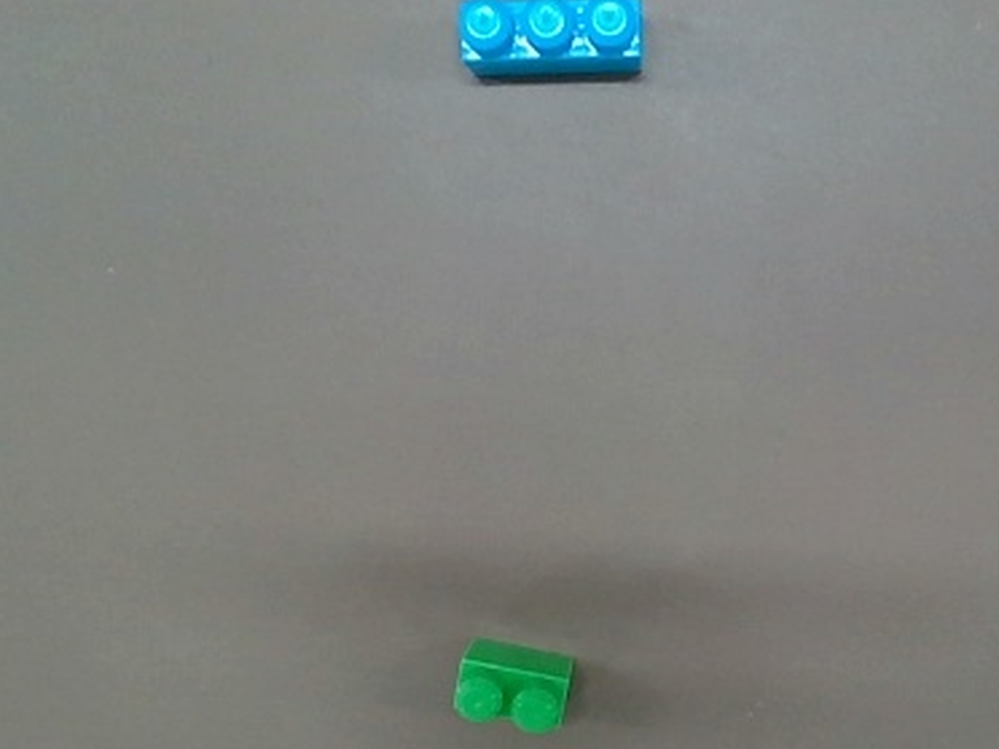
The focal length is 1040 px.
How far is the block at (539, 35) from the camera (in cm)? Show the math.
Real span: about 9.2 cm
Endpoints: (460, 37), (640, 33)
Span in pixels = sqrt((640 - 460)^2 + (37 - 33)^2) = 180 px
Depth = focal length * real span / span in pixels = 1040 * 9.2 / 180 = 53.2 cm
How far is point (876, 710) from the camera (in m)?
0.633
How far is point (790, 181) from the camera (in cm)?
58.9
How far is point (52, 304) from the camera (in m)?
0.599
